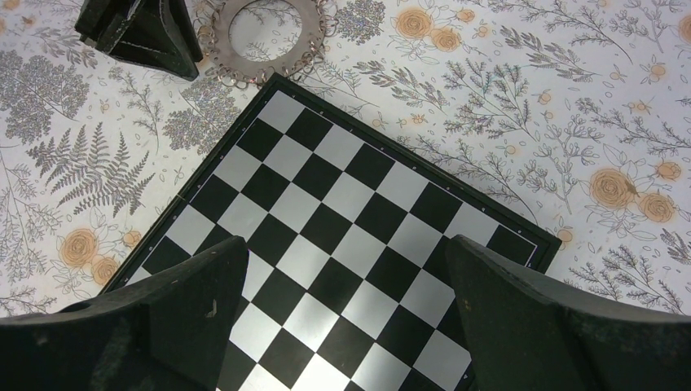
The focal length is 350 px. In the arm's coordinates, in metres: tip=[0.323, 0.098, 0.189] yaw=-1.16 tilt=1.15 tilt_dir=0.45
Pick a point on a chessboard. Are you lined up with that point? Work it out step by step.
Chessboard: pixel (346, 212)
Where the gripper would land if lowered straight down: (365, 271)
Offset right in the picture ≈ -0.017 m
Offset up in the picture ≈ 0.053 m
Picture right, in the arm's axes = (cos(yaw), sin(yaw)) = (cos(-1.16), sin(-1.16)) = (0.399, -0.917)
Picture up, in the arm's axes = (-sin(yaw), cos(yaw)) = (0.917, 0.399)
Move = offset right × picture right + offset up × picture up = -0.017 × (0.399, -0.917) + 0.053 × (0.917, 0.399) = (0.042, 0.037) m
New position = tip + move = (0.323, 0.098) + (0.042, 0.037) = (0.365, 0.135) m
Length of the move = √(0.042² + 0.037²) = 0.056 m
Lined up (within 0.02 m)? 0.056 ≥ 0.02, so no
